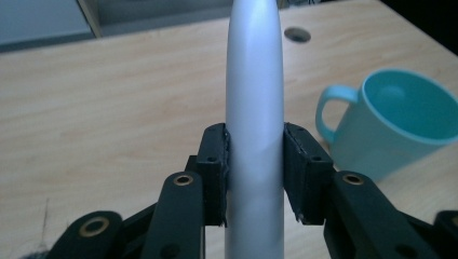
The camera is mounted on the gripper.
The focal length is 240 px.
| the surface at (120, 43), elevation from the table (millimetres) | 0 |
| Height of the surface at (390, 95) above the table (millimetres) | 71 |
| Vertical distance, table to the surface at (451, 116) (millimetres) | 90 |
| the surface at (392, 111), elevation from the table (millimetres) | 55 |
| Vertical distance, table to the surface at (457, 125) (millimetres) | 93 |
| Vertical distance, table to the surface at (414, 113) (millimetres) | 66 |
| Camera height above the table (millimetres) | 247 |
